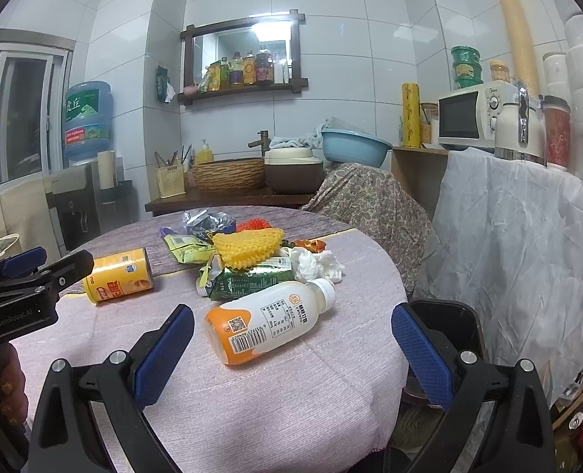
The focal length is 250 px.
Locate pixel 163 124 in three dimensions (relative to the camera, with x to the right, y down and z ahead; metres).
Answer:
(-0.712, -0.622, 1.129)

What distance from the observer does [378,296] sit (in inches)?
12.84

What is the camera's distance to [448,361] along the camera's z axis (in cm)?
6.2

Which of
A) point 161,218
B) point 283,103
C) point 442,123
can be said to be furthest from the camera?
point 283,103

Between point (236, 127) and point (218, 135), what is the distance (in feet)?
0.41

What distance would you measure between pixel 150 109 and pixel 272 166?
74.2 cm

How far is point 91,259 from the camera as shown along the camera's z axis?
13.8cm

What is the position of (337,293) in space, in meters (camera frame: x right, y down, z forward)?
(0.066, 0.082, 0.340)

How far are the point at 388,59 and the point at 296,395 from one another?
5.408ft

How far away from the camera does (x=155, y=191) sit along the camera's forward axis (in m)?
1.13

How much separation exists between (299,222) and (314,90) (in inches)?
39.99

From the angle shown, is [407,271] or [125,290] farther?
[407,271]

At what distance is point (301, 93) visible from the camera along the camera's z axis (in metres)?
1.25

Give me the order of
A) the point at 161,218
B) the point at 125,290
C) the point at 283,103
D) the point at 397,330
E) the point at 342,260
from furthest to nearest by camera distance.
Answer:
the point at 283,103 > the point at 161,218 > the point at 342,260 > the point at 125,290 > the point at 397,330

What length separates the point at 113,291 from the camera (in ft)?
0.96

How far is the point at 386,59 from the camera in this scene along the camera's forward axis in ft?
3.68

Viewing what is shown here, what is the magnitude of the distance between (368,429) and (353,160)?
1.01 m

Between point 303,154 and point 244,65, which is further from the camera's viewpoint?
point 244,65

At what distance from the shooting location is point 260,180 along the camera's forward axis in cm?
111.7

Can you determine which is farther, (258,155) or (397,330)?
(258,155)

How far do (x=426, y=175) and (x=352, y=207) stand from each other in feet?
2.06

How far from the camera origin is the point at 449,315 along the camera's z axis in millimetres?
516

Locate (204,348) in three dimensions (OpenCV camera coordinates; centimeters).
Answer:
(-9.7, 12.5, 24.0)
